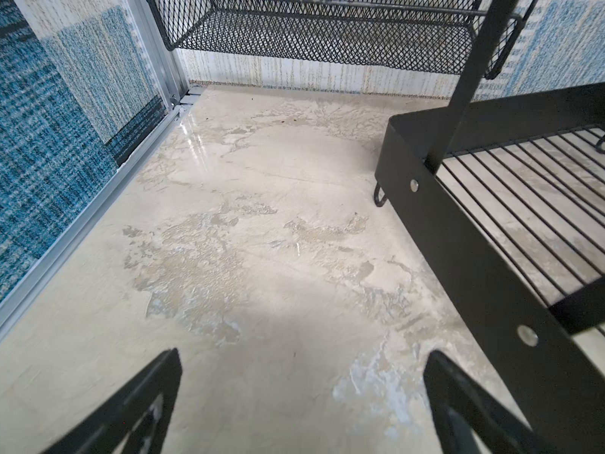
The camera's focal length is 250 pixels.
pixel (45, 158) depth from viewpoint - 26 centimetres
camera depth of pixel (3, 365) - 16 centimetres
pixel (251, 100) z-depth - 36 centimetres
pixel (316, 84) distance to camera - 39 centimetres
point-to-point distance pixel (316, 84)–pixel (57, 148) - 34 centimetres
